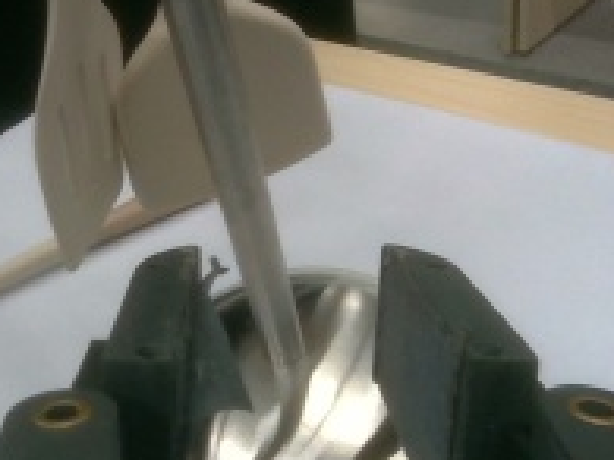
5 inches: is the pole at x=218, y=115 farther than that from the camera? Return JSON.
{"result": true}
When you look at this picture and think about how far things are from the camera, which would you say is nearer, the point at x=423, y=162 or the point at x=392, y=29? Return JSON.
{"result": "point at x=423, y=162"}
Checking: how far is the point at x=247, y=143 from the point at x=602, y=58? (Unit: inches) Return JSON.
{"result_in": 68.4}
